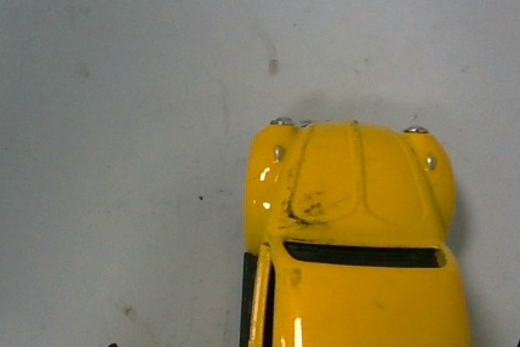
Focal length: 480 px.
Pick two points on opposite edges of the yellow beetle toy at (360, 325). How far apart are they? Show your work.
Physical size ~ 4.8 cm
Opposite edges: (241, 321), (469, 329)
Size in pixels = sqrt((469 - 241)**2 + (329 - 321)**2) = 228 px
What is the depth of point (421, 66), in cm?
14.6
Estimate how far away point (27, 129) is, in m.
0.13
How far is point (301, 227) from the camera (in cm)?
9.3
